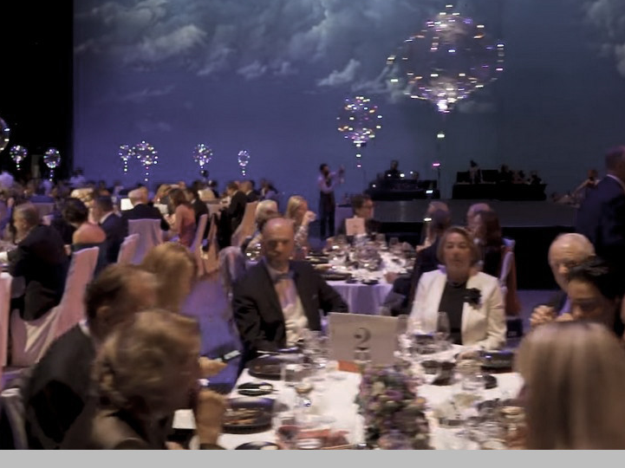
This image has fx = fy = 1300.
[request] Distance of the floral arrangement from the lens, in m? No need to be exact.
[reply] about 4.4m
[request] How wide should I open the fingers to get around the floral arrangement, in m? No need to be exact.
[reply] about 0.2m
